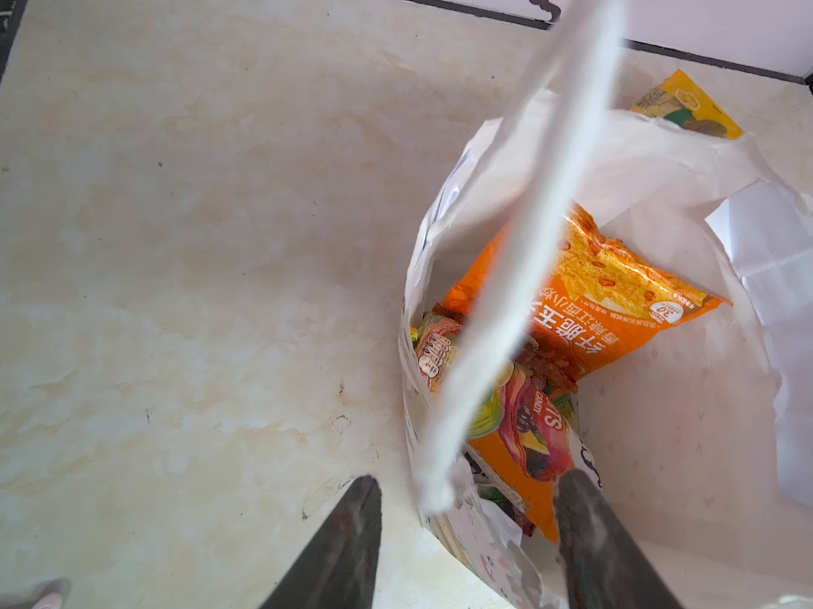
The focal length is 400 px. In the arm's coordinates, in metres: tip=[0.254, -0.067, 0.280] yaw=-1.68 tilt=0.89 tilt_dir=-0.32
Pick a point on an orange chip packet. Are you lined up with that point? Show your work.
Orange chip packet: at (606, 301)
Where the gripper would land, going straight down: (381, 466)
Error right in the picture ≈ 0.122 m
Error up in the picture ≈ 0.092 m
Picture right, in the arm's axes = (cos(yaw), sin(yaw)) = (cos(-1.68), sin(-1.68)) = (-0.109, -0.994)
Picture up, in the arm's axes = (-sin(yaw), cos(yaw)) = (0.994, -0.109)
Move = error right × picture right + error up × picture up = 0.122 × (-0.109, -0.994) + 0.092 × (0.994, -0.109) = (0.078, -0.131) m
Goal = tip + move = (0.254, -0.067) + (0.078, -0.131) = (0.332, -0.198) m
Distance to move = √(0.078² + (-0.131)²) = 0.152 m
Lined up (within 0.02 m)? 0.152 ≥ 0.02, so no
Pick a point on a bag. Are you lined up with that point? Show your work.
Bag: at (761, 480)
Where the gripper would land, going straight down: (381, 466)
Error right in the picture ≈ 0.167 m
Error up in the picture ≈ -0.004 m
Picture right, in the arm's axes = (cos(yaw), sin(yaw)) = (cos(-1.68), sin(-1.68)) = (-0.109, -0.994)
Picture up, in the arm's axes = (-sin(yaw), cos(yaw)) = (0.994, -0.109)
Move = error right × picture right + error up × picture up = 0.167 × (-0.109, -0.994) + (-0.004) × (0.994, -0.109) = (-0.022, -0.166) m
Goal = tip + move = (0.254, -0.067) + (-0.022, -0.166) = (0.232, -0.233) m
Distance to move = √((-0.022)² + (-0.166)²) = 0.167 m
Lined up (within 0.02 m)? 0.167 ≥ 0.02, so no
